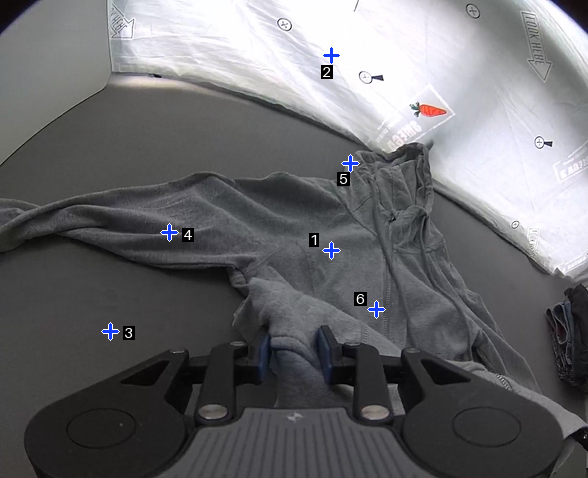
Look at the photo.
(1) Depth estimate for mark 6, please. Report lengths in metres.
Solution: 0.307
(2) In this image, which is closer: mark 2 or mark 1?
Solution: mark 1
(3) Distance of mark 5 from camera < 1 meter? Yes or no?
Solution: Yes.
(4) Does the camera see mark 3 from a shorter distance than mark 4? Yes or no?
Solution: Yes.
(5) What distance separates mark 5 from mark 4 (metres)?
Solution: 0.339
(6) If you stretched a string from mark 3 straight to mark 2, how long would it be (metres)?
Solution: 0.570
